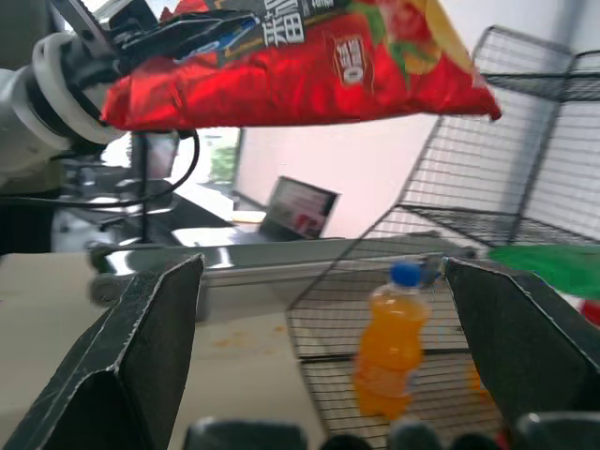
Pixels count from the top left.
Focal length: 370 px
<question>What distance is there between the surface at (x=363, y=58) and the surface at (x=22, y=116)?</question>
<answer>roughly 22.2 centimeters</answer>
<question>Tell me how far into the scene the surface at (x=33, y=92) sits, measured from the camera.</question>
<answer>roughly 23.6 centimeters</answer>
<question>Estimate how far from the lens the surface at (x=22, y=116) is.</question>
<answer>roughly 24.2 centimeters</answer>
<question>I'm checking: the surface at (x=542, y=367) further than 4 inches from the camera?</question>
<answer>nope</answer>
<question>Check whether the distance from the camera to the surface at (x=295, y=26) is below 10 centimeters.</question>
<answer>nope</answer>
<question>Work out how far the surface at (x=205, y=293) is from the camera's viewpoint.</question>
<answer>roughly 48.3 centimeters</answer>
